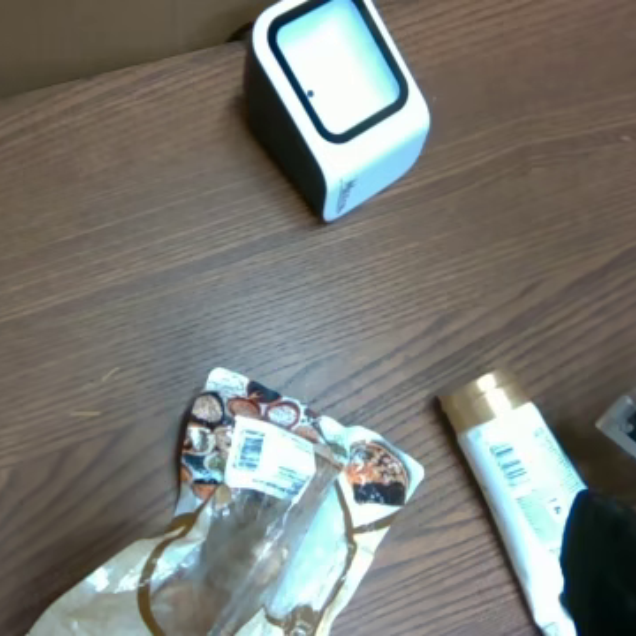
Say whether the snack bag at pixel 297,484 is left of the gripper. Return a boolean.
False
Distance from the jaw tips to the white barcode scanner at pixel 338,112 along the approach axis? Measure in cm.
30.0 cm.
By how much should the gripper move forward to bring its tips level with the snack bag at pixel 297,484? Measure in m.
0.172 m.
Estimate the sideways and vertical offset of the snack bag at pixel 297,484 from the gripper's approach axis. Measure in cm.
2.6 cm right and 14.8 cm down.
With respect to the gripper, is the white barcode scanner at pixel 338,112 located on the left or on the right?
Right.
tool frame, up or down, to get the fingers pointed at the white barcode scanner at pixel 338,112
Up.
